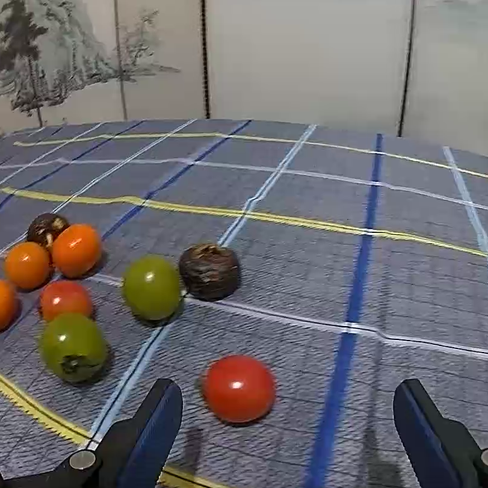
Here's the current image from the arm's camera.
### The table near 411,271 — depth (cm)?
Roughly 25.5 centimeters from the viewpoint.

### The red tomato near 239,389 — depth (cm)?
Roughly 14.9 centimeters from the viewpoint.

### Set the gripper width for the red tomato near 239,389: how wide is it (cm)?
Around 3.2 centimeters across.

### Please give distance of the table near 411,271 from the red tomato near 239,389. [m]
Somewhere around 0.161 meters.

